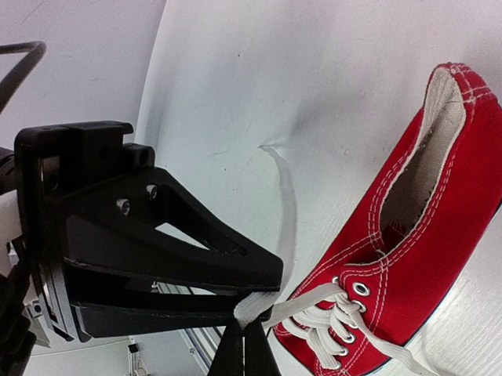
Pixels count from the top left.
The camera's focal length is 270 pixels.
tool tip to the red shoe located at (396,258), distance please
0.068 meters
